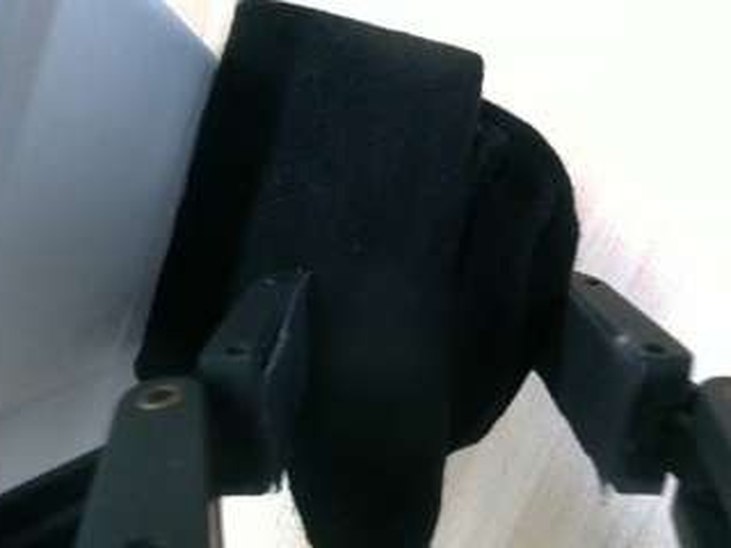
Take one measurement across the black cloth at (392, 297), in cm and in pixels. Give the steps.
True span ≈ 7.5 cm
Edges: (174, 239), (547, 339)
Apparent span = √((547 − 174)² + (339 − 239)²) = 386 px
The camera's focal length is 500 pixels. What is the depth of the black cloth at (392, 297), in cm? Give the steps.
Distance = focal length × true span ÷ apparent span = 500 × 7.5 ÷ 386 = 9.7 cm
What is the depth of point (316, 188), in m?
0.096
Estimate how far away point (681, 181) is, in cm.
11.6
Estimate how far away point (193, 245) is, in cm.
9.9
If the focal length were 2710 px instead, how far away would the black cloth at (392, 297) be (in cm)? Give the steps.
Distance = focal length × true span ÷ apparent span = 2710 × 7.5 ÷ 386 = 52.7 cm
